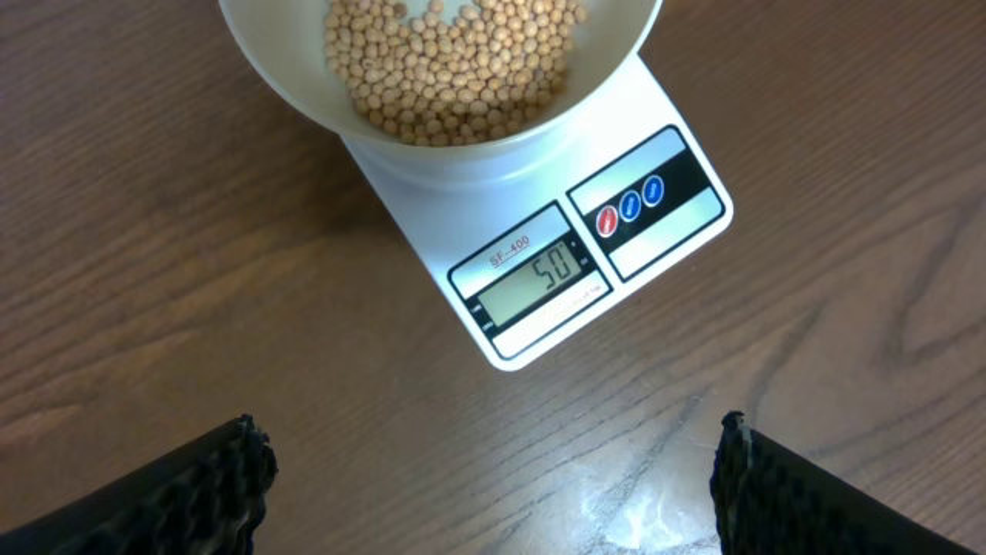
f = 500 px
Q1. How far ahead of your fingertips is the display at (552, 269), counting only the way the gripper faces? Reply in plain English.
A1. Moving straight along its axis, the tool tip reaches the level of the display at (552, 269) after 0.159 m.

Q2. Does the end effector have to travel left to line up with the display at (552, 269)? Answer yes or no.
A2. No.

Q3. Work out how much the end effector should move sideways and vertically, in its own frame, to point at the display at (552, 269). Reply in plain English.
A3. To line the gripper up with the display at (552, 269) in its own frame, it should move 0.029 m right and 0.035 m down.

